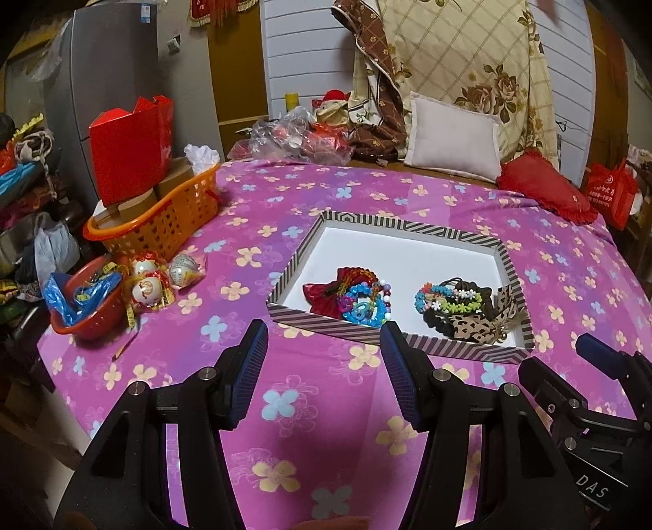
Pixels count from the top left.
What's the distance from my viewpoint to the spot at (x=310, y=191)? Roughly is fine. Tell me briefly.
About 613 millimetres.

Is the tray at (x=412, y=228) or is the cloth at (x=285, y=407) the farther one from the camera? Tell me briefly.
the tray

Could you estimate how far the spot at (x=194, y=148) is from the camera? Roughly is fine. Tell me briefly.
Looks like 486 millimetres.

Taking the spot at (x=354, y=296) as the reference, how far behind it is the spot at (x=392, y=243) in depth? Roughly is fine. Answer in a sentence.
The spot at (x=392, y=243) is 100 millimetres farther back.

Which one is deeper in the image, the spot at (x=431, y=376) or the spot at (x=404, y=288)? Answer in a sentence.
The spot at (x=404, y=288) is further.

